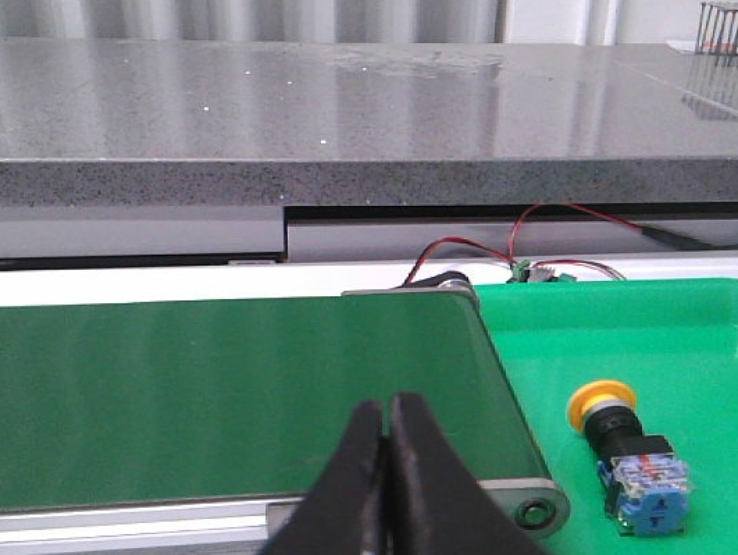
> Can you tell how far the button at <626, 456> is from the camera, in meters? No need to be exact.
0.33 m
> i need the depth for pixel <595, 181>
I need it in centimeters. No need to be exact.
56 cm
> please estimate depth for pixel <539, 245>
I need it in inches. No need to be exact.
24 in
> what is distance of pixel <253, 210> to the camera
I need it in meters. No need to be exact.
0.57 m
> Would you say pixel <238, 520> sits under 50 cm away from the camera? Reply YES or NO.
YES
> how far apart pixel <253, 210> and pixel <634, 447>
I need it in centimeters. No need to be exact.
35 cm
